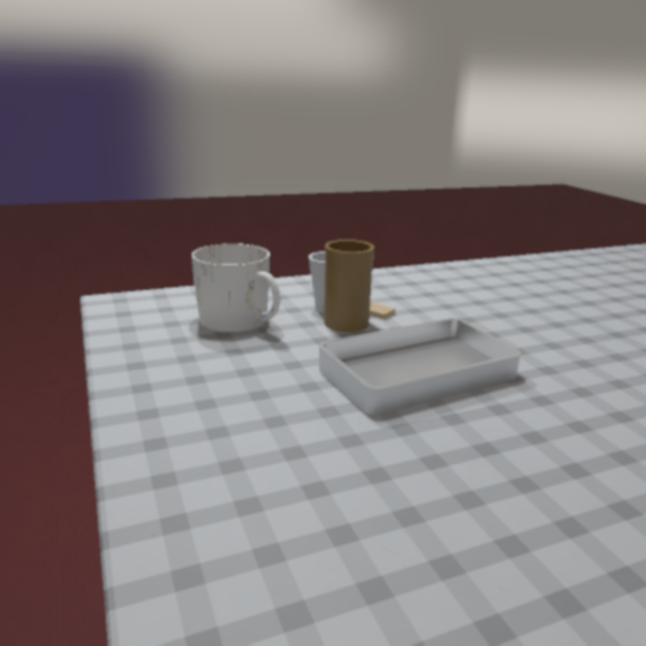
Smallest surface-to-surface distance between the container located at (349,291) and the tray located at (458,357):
3 inches
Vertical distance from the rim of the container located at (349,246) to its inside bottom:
4 inches
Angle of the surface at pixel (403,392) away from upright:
0°
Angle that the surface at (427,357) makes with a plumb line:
90°
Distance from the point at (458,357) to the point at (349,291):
6 inches
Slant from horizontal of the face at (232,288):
89°
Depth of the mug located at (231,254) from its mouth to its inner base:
3 inches
